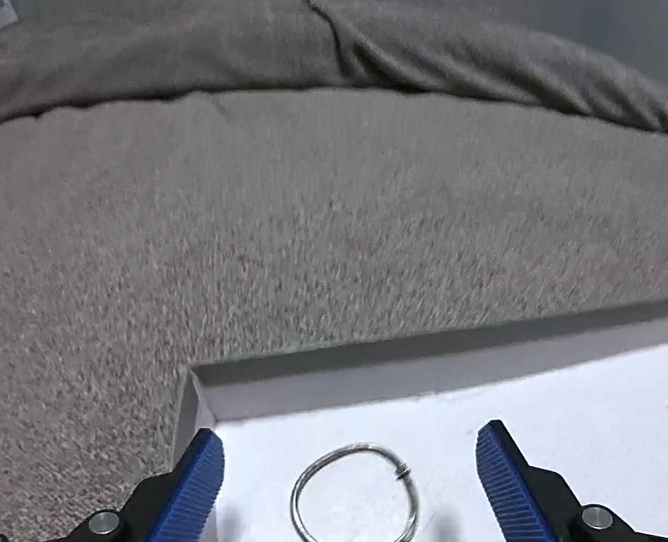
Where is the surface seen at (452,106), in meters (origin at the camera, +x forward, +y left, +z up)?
(0.519, -0.147, 0.213)

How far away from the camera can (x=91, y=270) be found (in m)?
0.25

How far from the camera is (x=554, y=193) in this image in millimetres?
348

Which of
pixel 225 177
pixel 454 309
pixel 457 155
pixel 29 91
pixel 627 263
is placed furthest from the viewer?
pixel 29 91

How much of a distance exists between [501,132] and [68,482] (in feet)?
1.65

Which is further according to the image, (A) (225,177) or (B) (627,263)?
(A) (225,177)

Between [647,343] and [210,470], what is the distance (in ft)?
0.75

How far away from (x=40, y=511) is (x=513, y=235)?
318 millimetres

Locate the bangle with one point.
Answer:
[353, 506]

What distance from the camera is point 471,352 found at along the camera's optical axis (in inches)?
6.81

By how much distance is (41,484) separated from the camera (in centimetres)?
14.1

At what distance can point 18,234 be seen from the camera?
29.0cm

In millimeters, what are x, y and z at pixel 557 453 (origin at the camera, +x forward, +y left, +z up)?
(156, -95, -75)

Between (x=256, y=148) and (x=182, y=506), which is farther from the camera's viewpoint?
(x=256, y=148)

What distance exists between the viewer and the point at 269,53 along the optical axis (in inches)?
21.40

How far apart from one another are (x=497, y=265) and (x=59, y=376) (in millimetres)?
259

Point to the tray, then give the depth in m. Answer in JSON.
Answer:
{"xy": [566, 344], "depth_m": 0.181}

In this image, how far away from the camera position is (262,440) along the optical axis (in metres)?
0.16

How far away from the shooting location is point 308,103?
19.70 inches
